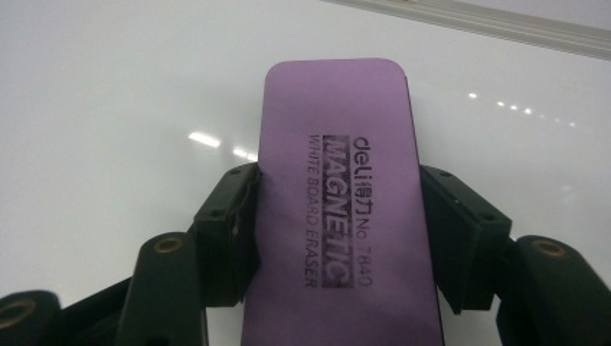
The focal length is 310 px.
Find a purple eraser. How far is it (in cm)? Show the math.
Location: (342, 291)
Edges: (258, 202), (421, 202)
Size in the image = 421 - 258 = 163 px
True size ≈ 4.3 cm
Depth = focal length * true size / size in the image = 310 * 4.3 / 163 = 8.2 cm
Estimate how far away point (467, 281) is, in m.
0.069
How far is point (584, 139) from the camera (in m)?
0.129
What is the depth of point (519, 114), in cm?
13.5
